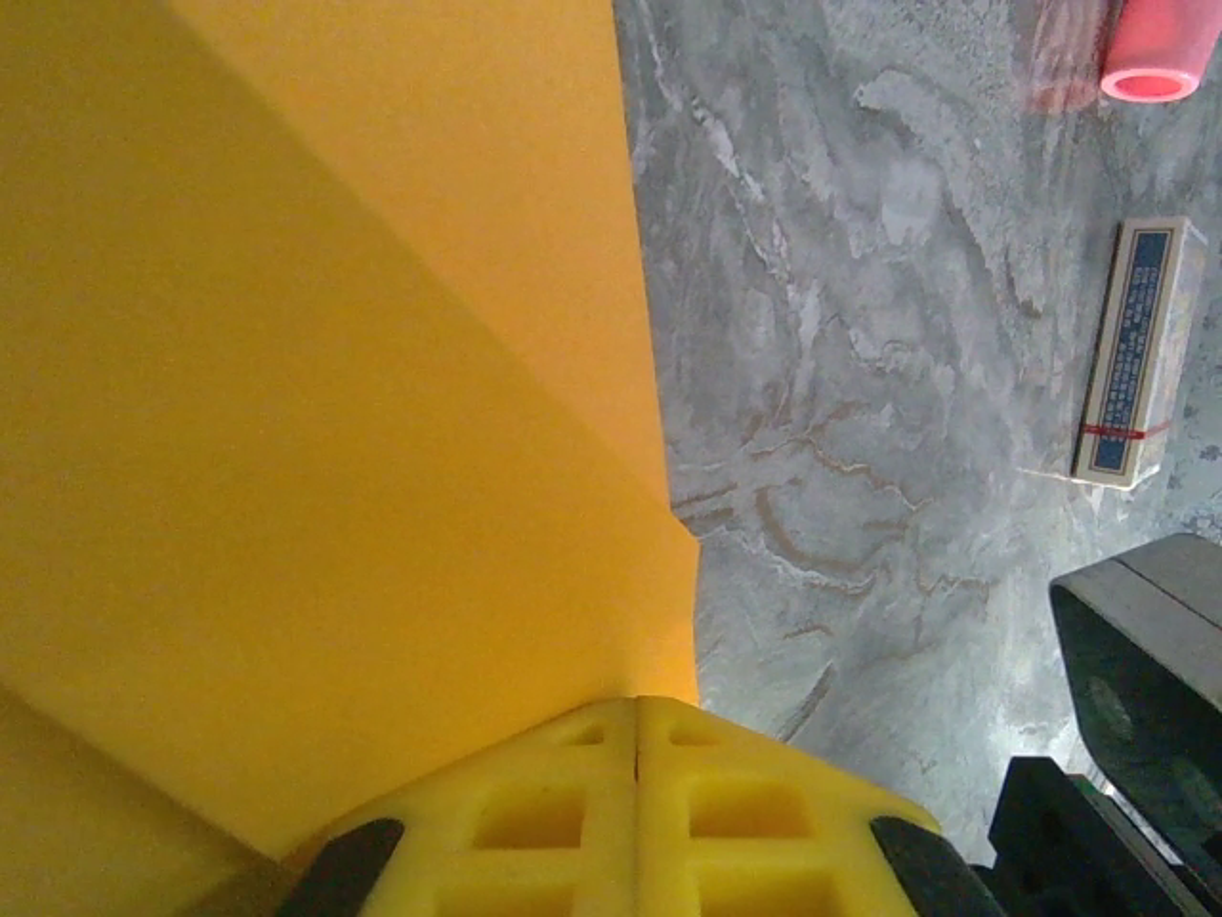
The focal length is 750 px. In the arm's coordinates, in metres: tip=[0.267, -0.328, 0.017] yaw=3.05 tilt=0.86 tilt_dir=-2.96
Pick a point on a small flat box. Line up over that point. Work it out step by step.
Small flat box: at (1137, 354)
Spot straight below the gripper: (615, 733)
Gap right in the image ≈ 0.236 m
Gap up in the image ≈ 0.030 m
Image right, in the arm's axes = (cos(yaw), sin(yaw)) = (cos(3.05), sin(3.05)) = (-0.996, 0.091)
Image up, in the arm's axes = (-sin(yaw), cos(yaw)) = (-0.091, -0.996)
Move = gap right · image right + gap up · image up = 0.236 · (-0.996, 0.091) + 0.030 · (-0.091, -0.996) = (-0.238, -0.008) m
Goal = tip + move = (0.267, -0.328) + (-0.238, -0.008) = (0.029, -0.336) m
Length of the move = √((-0.238)² + (-0.008)²) = 0.238 m
Lined up before moving (within 0.02 m)? 0.238 ≥ 0.02, so no
